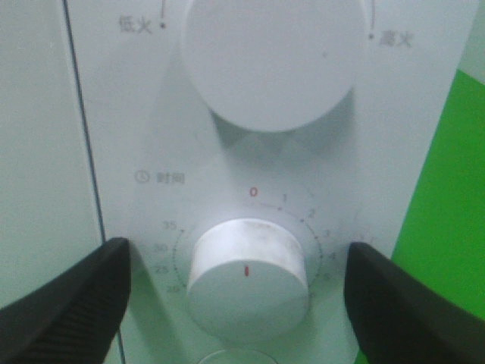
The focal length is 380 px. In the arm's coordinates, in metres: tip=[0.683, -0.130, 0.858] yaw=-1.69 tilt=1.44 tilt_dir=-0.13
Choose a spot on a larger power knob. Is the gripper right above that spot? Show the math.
Larger power knob: at (269, 57)
Spot straight below the gripper: (243, 266)
Gap right in the image ≈ 0.001 m
Gap up in the image ≈ -0.014 m, after correcting for the viewing angle (in raw pixels, the point is above the landing spot)
Image right, in the arm's axes = (cos(yaw), sin(yaw)) = (cos(-1.69), sin(-1.69)) = (-0.119, -0.993)
Image up, in the arm's axes = (-sin(yaw), cos(yaw)) = (0.993, -0.119)
Move = gap right * image right + gap up * image up = 0.001 * (-0.119, -0.993) + (-0.014) * (0.993, -0.119) = (-0.014, 0.001) m
Target = tip + move = (0.683, -0.130) + (-0.014, 0.001) = (0.669, -0.129) m
Length of the move = sqrt((-0.014)^2 + 0.001^2) = 0.014 m
Lined up (within 0.02 m)? 0.014 < 0.02, so yes
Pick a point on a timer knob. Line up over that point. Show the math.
Timer knob: at (246, 277)
Spot straight below the gripper: (243, 266)
Gap right in the image ≈ 0.001 m
Gap up in the image ≈ -0.013 m
Image right, in the arm's axes = (cos(yaw), sin(yaw)) = (cos(-1.69), sin(-1.69)) = (-0.119, -0.993)
Image up, in the arm's axes = (-sin(yaw), cos(yaw)) = (0.993, -0.119)
Move = gap right * image right + gap up * image up = 0.001 * (-0.119, -0.993) + (-0.013) * (0.993, -0.119) = (-0.013, 0.001) m
Target = tip + move = (0.683, -0.130) + (-0.013, 0.001) = (0.670, -0.129) m
Length of the move = sqrt((-0.013)^2 + 0.001^2) = 0.013 m
Lined up before moving (within 0.02 m)? 0.013 < 0.02, so yes
